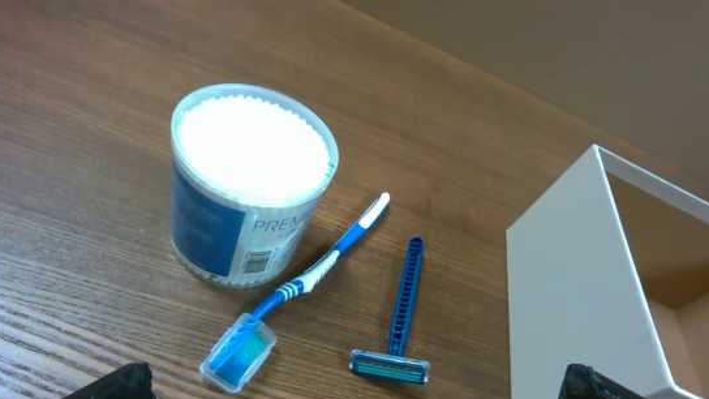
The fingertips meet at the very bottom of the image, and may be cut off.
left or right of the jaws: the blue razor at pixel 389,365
right
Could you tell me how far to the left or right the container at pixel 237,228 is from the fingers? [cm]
left 5.7 cm
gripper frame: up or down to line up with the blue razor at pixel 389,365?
down
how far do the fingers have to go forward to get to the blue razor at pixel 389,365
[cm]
11.0 cm
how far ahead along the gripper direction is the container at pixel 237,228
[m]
0.110 m
